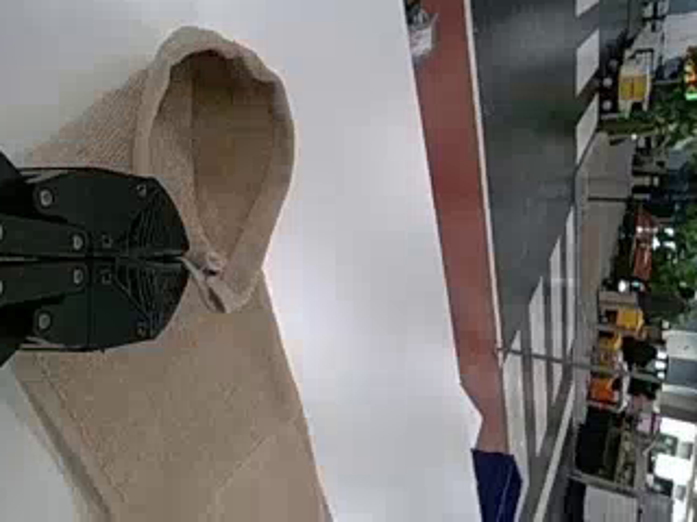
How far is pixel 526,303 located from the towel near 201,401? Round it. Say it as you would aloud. four hundred fifty-two centimetres
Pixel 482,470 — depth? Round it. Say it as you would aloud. two hundred thirty-six centimetres
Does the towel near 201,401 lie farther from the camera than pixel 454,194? no
